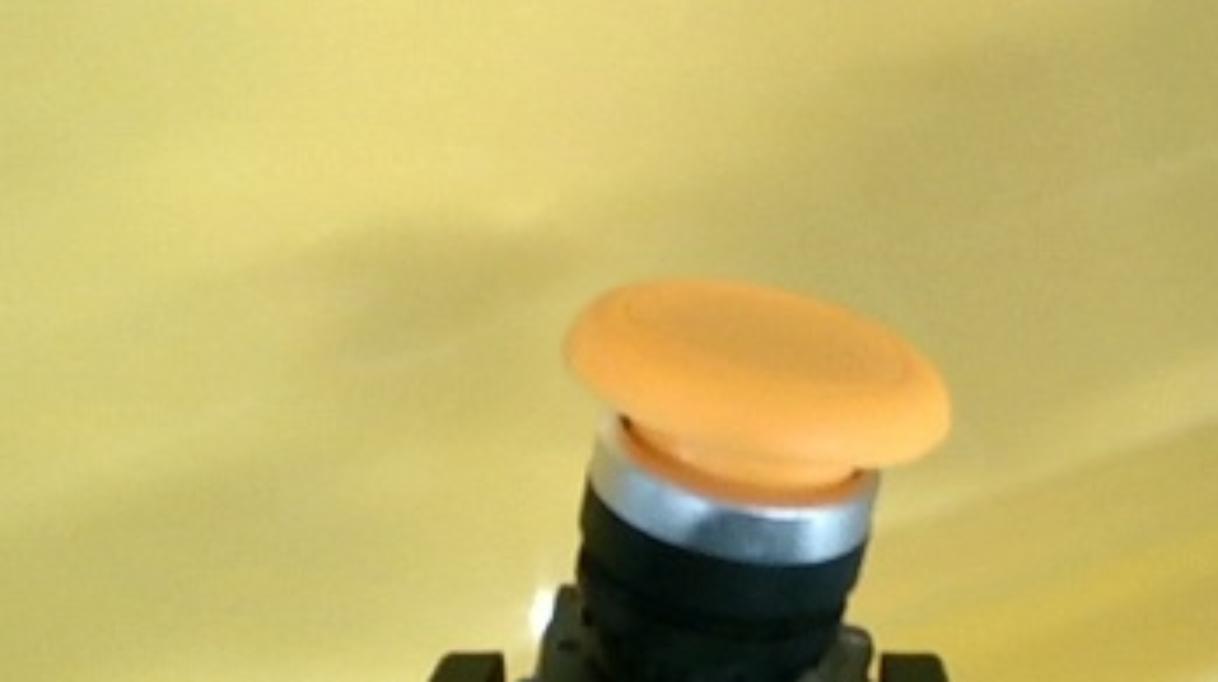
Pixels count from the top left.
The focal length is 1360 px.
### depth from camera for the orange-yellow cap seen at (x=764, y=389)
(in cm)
about 14 centimetres

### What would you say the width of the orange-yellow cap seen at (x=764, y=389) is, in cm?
about 4 centimetres

